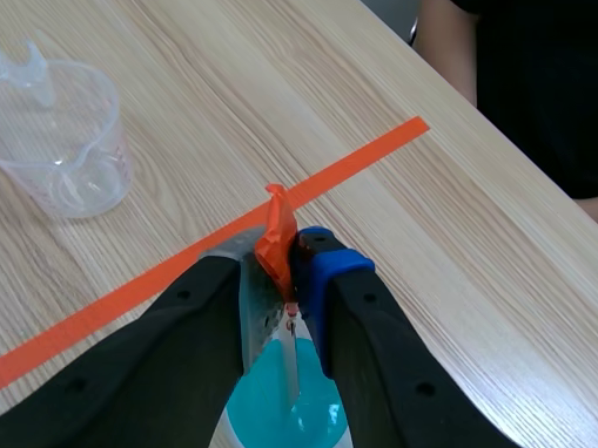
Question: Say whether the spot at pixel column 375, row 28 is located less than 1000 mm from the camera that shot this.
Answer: yes

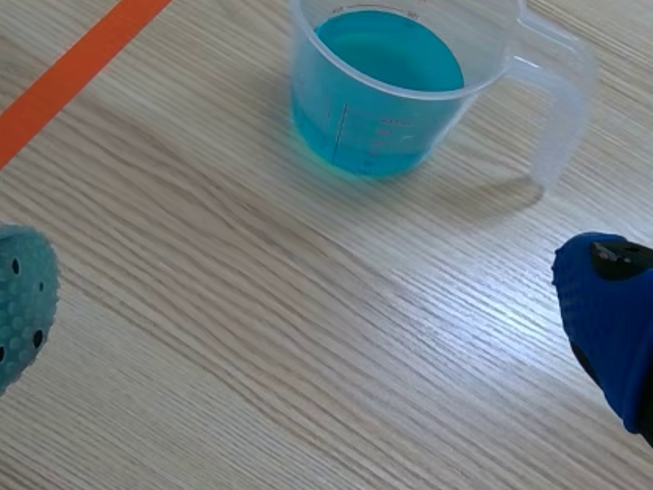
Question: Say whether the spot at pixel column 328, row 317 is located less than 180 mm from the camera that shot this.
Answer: no

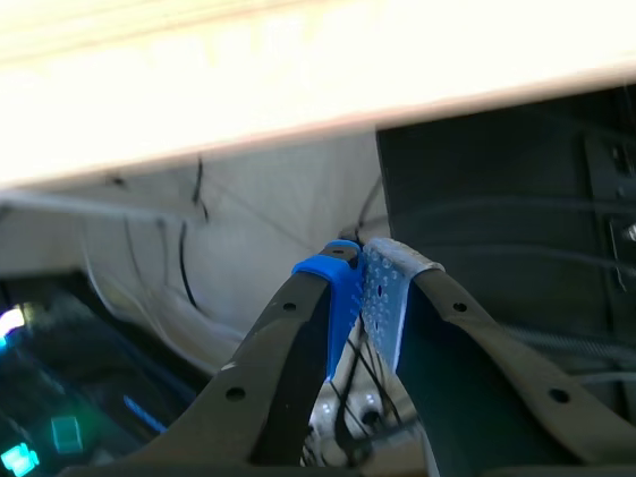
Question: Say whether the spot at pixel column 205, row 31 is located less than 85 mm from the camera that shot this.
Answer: no

